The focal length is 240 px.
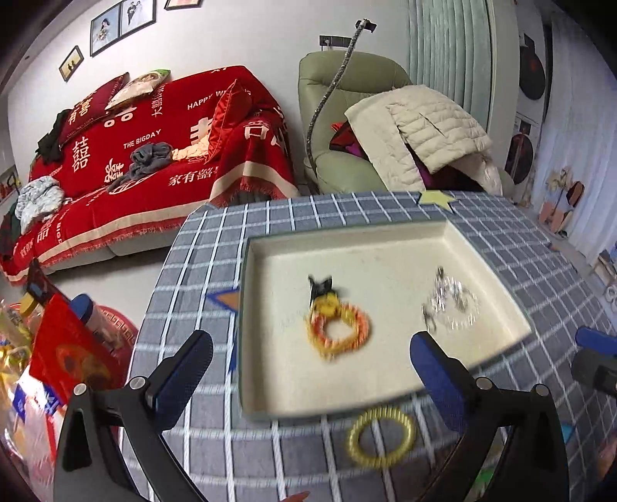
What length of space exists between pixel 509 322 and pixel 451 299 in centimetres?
8.4

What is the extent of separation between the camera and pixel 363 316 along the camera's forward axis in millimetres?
221

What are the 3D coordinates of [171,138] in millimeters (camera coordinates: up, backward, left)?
(781, -1140, 870)

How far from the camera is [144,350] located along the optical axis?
0.199m

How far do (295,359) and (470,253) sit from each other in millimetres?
262

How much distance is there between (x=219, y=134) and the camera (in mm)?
883

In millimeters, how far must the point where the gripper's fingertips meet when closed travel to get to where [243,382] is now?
82

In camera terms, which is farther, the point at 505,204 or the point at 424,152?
the point at 424,152

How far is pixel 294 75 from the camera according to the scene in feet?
4.054

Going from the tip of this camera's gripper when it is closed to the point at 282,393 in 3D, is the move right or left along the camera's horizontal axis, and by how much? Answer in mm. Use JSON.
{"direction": "left", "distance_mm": 24}

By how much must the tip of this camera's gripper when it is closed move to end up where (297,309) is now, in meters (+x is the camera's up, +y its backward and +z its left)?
(-0.012, -0.114, 0.014)

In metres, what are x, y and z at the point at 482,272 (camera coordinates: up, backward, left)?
(-0.010, -0.252, -0.223)

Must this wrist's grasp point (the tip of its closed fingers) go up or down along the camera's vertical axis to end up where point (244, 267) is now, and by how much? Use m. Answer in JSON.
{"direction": "up", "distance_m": 0.031}

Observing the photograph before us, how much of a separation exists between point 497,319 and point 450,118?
0.673 m

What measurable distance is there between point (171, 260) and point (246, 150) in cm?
62.5

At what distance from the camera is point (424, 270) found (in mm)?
281

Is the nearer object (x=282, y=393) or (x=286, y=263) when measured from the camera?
(x=282, y=393)

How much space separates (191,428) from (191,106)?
5.224ft

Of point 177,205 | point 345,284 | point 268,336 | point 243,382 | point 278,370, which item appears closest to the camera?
point 243,382

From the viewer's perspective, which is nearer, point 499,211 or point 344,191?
point 499,211

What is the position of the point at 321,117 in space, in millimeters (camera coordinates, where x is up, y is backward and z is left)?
(714, -1007, -48)

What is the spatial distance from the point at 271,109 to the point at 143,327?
1428 millimetres

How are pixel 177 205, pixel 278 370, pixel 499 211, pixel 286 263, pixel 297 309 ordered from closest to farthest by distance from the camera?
pixel 278 370 → pixel 297 309 → pixel 286 263 → pixel 499 211 → pixel 177 205

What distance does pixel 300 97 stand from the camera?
1.011 meters

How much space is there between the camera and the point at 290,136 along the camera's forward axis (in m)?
1.462

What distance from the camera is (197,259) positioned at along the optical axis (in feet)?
1.024

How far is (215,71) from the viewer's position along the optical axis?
1.039 meters
